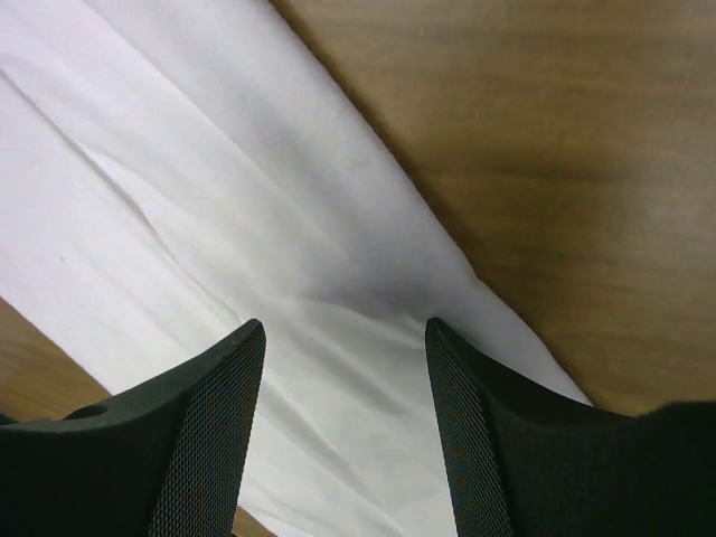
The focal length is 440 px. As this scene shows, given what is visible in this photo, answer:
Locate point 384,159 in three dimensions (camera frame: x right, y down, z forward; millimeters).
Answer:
(7, -32, 126)

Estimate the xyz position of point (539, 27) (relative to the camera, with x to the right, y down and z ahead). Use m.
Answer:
(0.039, -0.054, 0.096)

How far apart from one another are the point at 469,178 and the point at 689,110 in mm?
50

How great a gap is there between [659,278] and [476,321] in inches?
2.01

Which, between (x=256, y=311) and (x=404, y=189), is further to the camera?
(x=256, y=311)

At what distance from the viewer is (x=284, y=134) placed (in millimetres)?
135

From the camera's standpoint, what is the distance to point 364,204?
0.448ft

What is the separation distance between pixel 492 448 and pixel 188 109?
0.136 meters

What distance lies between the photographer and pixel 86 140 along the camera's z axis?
0.172 metres

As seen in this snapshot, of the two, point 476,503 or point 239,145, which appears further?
point 239,145

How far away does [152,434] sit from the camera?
0.230 ft

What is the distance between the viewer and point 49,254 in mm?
225

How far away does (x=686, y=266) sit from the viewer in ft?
0.356

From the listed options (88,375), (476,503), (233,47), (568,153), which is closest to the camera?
(476,503)

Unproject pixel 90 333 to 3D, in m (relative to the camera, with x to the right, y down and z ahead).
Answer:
(-0.157, 0.036, 0.251)

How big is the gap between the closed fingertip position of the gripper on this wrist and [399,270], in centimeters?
2.8

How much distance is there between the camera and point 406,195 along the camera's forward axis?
0.130 meters

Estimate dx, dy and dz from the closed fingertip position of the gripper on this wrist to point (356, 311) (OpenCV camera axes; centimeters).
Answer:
(0.4, -0.5, 1.5)

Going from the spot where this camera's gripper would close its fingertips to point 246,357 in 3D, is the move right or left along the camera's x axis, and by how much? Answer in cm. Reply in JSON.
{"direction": "left", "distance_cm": 2.7}

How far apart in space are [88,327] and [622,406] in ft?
0.861

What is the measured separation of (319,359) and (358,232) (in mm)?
64

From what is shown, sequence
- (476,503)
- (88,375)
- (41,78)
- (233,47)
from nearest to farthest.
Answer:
(476,503), (233,47), (41,78), (88,375)

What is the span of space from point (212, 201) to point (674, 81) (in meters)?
0.141

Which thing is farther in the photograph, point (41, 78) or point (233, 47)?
point (41, 78)

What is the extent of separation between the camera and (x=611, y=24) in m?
0.091

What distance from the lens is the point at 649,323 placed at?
120mm

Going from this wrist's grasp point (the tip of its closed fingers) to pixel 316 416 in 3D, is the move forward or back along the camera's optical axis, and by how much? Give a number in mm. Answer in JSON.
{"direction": "forward", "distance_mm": 55}
